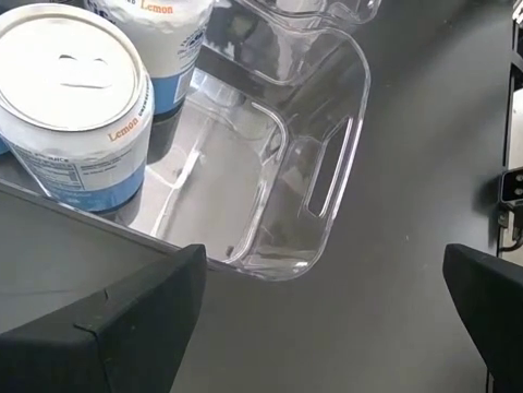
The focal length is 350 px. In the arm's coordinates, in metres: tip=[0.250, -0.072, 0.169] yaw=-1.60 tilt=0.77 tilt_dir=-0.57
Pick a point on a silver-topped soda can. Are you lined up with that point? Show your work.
Silver-topped soda can: at (61, 80)
Spot straight below the gripper: (207, 286)
Error right in the image ~ -0.089 m
Error up in the image ~ 0.070 m
Image right, in the arm's axes = (cos(yaw), sin(yaw)) = (cos(-1.60), sin(-1.60)) = (-0.029, -1.000)
Image up, in the arm's axes = (-sin(yaw), cos(yaw)) = (1.000, -0.029)
Move = error right * image right + error up * image up = -0.089 * (-0.029, -1.000) + 0.070 * (1.000, -0.029) = (0.073, 0.087) m
New position = tip + move = (0.250, -0.072) + (0.073, 0.087) = (0.323, 0.015) m
Distance to move = sqrt(0.073**2 + 0.087**2) = 0.114 m
Lined up (within 0.02 m)? 0.114 >= 0.02, so no
